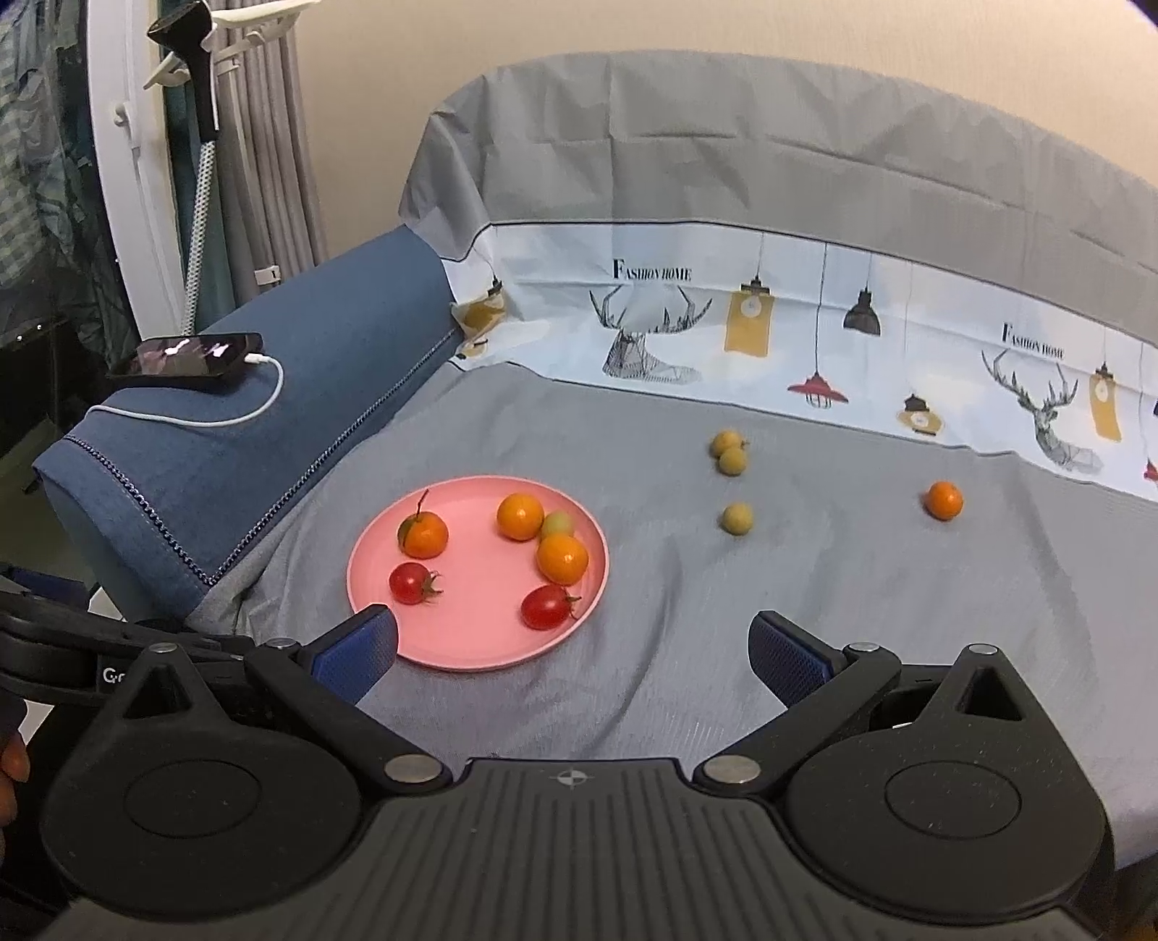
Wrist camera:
To widen the gap between the phone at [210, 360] and the orange fruit at [561, 556], which way in the picture should the phone be slid, left or right? Return JSON.
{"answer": "left"}
To shift the view from the orange fruit at [561, 556] toward the phone, should the camera pan right or left? Return JSON.
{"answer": "left"}
